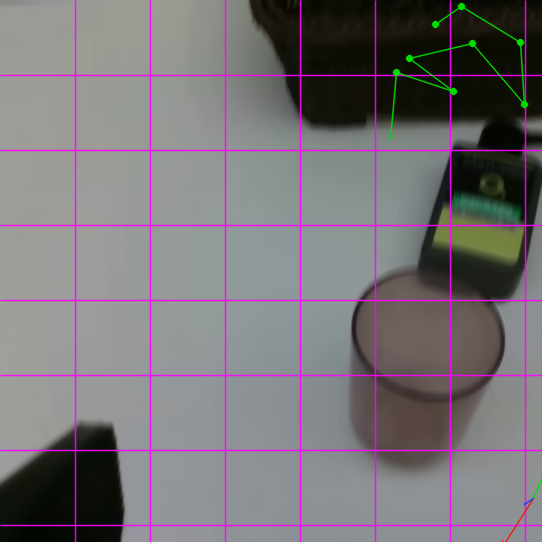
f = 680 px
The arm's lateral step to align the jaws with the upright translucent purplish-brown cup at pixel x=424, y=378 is five centimetres to the right.
